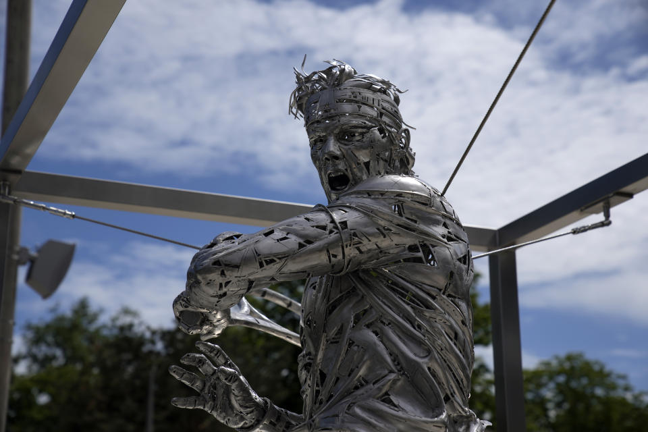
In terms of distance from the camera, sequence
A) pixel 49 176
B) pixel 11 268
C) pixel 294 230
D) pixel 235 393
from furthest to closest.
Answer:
pixel 11 268
pixel 49 176
pixel 235 393
pixel 294 230

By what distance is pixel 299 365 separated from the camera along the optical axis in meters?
2.54

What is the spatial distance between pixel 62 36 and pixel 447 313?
5.22ft

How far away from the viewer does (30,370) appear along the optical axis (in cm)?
3491

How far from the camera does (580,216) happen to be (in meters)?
3.96

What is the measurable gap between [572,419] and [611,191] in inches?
1043

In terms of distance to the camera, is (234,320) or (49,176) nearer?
(234,320)

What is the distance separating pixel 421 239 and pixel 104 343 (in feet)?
86.0

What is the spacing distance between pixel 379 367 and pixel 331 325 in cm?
24

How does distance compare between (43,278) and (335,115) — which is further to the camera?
(43,278)

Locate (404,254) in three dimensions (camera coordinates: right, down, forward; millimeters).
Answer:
(239, 115, 2309)

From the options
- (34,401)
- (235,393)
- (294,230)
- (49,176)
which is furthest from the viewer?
(34,401)

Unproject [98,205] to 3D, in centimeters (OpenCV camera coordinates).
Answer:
(-113, -5, 392)

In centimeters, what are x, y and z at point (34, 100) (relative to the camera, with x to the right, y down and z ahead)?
(-113, -45, 303)

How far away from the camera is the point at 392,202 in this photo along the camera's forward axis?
90.5 inches

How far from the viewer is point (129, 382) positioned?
25250 mm

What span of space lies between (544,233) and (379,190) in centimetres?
214

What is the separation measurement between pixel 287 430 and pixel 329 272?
0.59 m

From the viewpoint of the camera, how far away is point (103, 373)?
25.9m

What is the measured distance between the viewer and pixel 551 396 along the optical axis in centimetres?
2908

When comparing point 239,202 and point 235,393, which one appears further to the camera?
point 239,202

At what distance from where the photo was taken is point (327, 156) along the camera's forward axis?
8.20 ft

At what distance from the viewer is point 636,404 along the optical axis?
28328 mm
